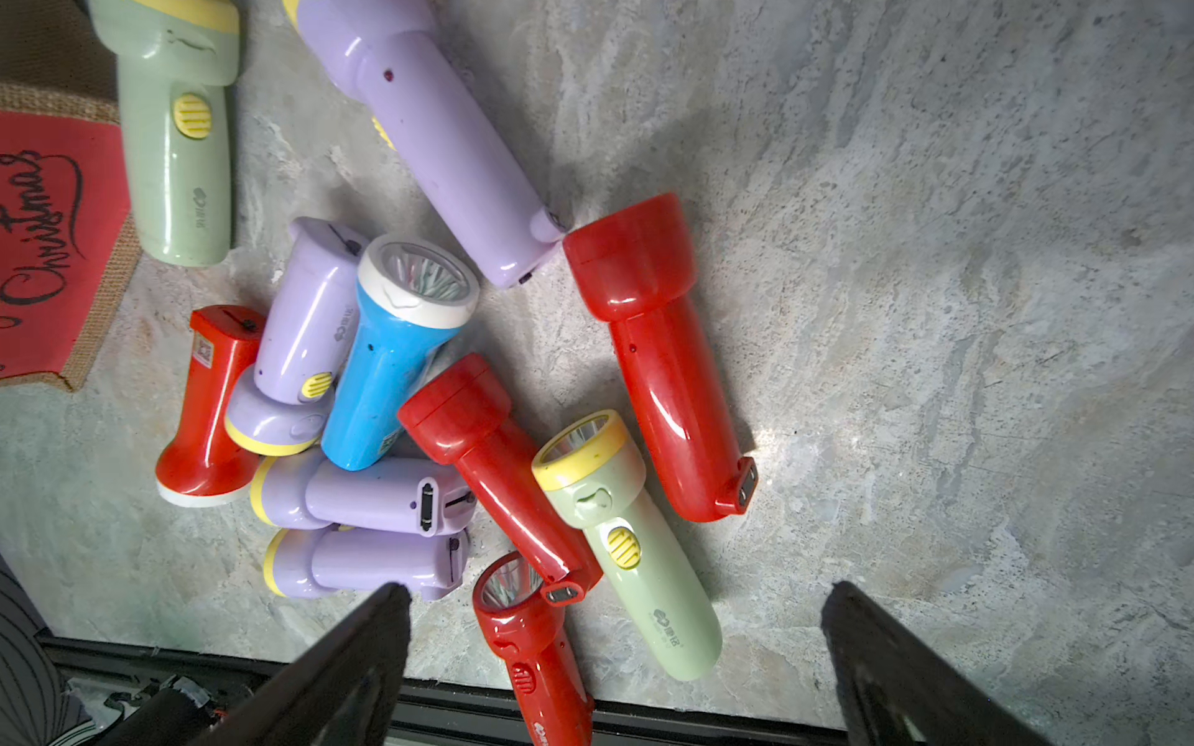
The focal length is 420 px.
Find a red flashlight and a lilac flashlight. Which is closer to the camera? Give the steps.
Red flashlight: pixel (454, 418), depth ≈ 18.7 cm
Lilac flashlight: pixel (280, 405), depth ≈ 21.9 cm
Compare the depths: 18.7 < 21.9
Answer: red flashlight
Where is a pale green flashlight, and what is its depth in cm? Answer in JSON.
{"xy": [591, 467], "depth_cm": 17.1}
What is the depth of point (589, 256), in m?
0.146
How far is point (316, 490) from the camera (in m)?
0.231
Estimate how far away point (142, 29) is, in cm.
17.4
